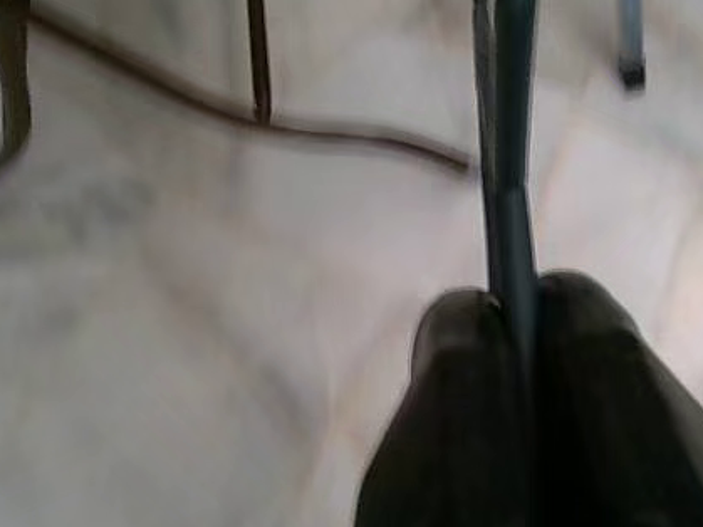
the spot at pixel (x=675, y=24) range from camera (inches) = 28.9
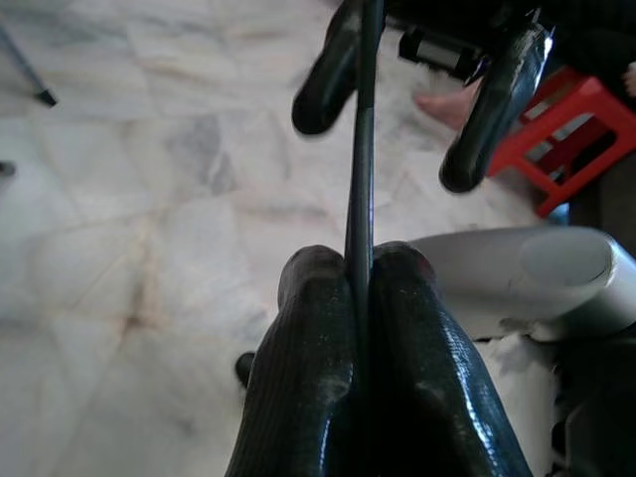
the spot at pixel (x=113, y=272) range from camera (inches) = 31.7
